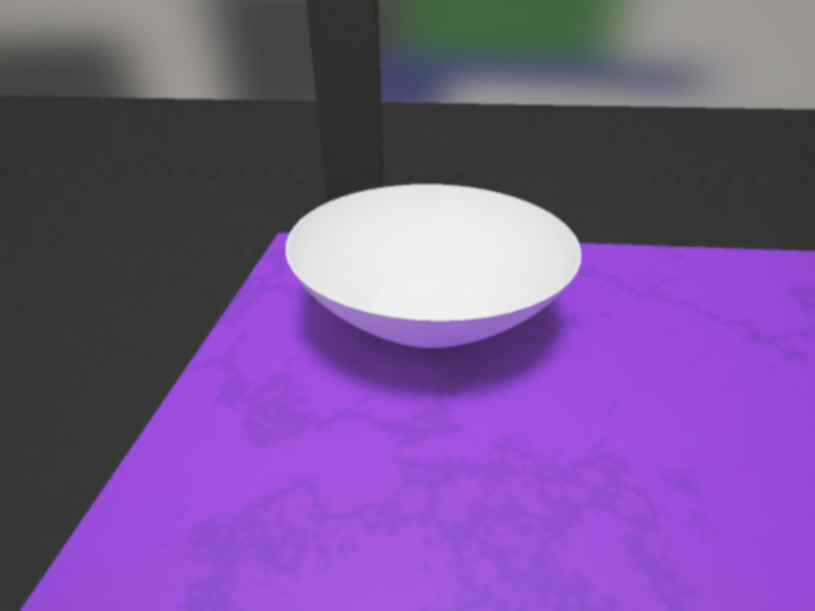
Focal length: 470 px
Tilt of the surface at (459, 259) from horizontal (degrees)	42
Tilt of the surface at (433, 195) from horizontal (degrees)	67
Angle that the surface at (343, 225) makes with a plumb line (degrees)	35
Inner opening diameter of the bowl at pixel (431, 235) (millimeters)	241
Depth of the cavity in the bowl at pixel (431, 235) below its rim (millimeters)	77
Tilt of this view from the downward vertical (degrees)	55
